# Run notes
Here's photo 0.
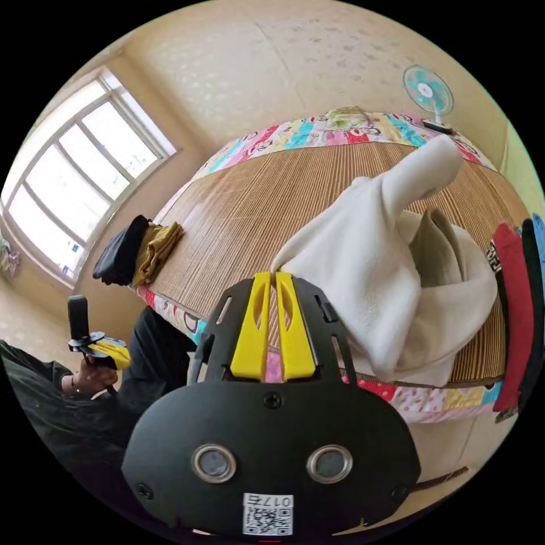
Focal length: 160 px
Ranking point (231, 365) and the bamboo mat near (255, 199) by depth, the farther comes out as the bamboo mat near (255, 199).
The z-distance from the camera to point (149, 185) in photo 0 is 1164 millimeters.
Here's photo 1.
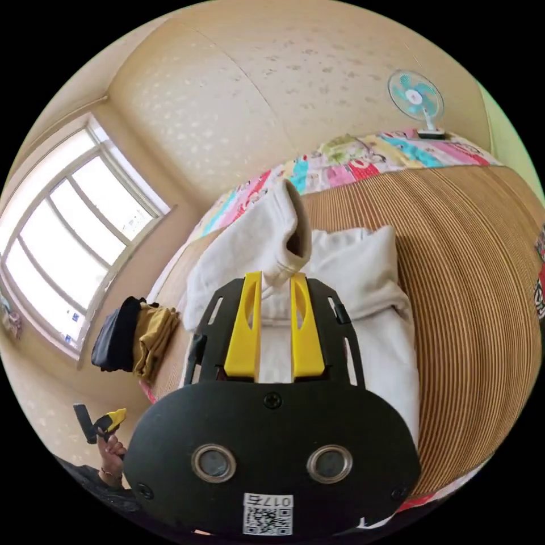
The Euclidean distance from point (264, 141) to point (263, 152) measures 103 millimeters.
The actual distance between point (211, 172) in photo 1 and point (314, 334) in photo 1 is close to 1715 millimeters.
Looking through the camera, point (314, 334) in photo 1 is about 73 millimeters away.
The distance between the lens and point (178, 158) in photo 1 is 1193 millimeters.
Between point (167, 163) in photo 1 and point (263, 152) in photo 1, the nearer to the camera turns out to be point (263, 152) in photo 1.
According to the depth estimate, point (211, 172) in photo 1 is 1290 millimeters from the camera.
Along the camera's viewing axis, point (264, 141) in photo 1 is 976 millimeters out.
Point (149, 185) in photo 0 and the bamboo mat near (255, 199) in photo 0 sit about 1503 millimeters from each other.
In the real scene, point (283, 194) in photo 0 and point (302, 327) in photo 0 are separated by 470 millimeters, point to point.
